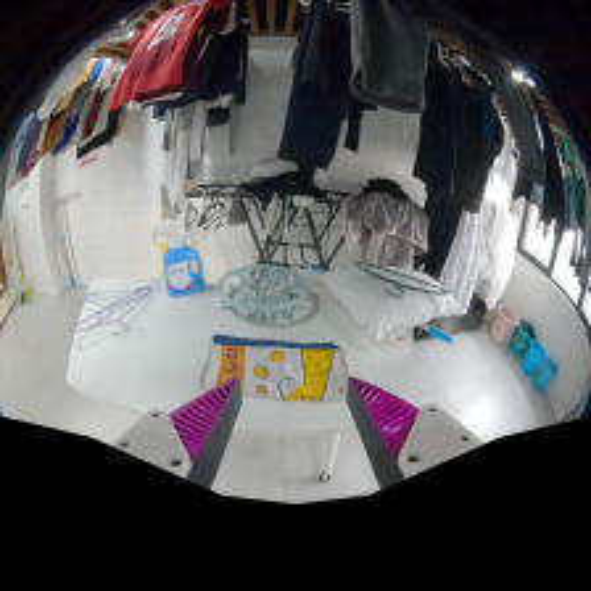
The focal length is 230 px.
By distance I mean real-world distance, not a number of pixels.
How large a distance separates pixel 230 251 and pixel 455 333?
2.465 m

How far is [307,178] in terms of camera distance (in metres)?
1.362

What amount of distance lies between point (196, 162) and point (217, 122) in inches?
17.79

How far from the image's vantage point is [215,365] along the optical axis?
0.527 m

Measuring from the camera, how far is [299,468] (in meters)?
0.941

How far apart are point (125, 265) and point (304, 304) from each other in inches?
79.51

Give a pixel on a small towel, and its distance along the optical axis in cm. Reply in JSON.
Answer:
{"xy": [270, 370], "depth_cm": 54.1}

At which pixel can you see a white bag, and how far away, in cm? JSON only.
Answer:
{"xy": [378, 307], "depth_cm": 65.4}

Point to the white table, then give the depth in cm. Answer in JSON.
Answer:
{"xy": [120, 357], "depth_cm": 48.7}

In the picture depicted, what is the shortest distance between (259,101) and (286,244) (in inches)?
47.55

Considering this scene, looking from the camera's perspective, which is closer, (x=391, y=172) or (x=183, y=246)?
(x=183, y=246)

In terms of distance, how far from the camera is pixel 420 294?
700 mm

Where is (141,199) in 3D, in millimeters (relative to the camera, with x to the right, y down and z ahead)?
(-1346, -831, 1541)

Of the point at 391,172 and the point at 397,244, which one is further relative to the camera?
the point at 391,172

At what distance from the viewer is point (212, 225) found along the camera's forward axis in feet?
3.881

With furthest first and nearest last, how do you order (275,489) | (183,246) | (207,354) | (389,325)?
1. (275,489)
2. (183,246)
3. (389,325)
4. (207,354)

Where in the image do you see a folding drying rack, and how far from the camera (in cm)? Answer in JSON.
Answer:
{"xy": [286, 212], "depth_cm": 123.4}

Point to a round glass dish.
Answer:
[265, 291]

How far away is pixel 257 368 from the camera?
21.45 inches

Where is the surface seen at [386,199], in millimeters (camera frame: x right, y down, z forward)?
(547, -576, 1236)

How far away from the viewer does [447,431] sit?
7.0cm

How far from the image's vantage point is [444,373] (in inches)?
61.90

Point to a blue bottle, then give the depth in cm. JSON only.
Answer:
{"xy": [180, 267], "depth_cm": 75.4}
